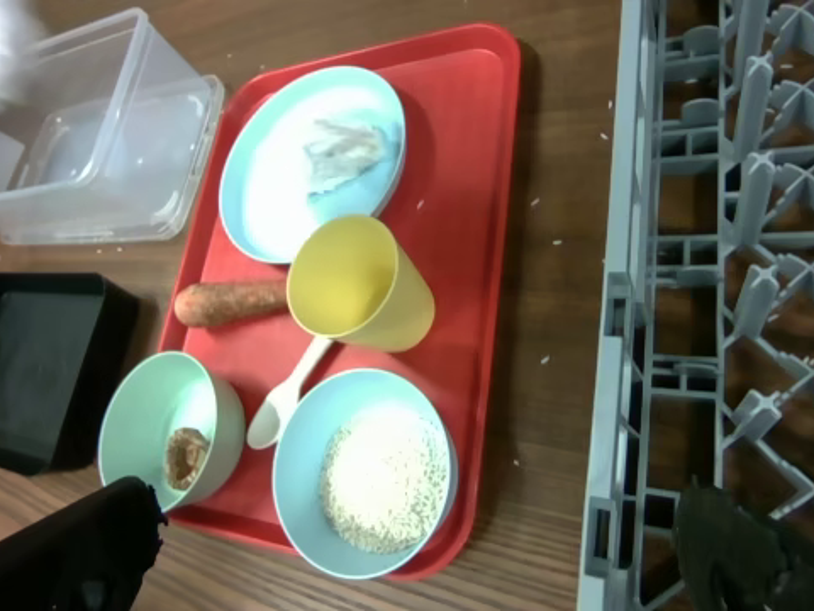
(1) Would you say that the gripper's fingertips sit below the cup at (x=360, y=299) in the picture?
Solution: Yes.
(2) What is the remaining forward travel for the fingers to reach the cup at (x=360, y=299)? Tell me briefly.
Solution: 10.7 inches forward.
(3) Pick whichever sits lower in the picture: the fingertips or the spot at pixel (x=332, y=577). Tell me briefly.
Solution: The spot at pixel (x=332, y=577) is lower in the picture.
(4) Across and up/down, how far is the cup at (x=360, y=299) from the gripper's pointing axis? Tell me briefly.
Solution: You'd move 1.5 inches left and 3.2 inches down.
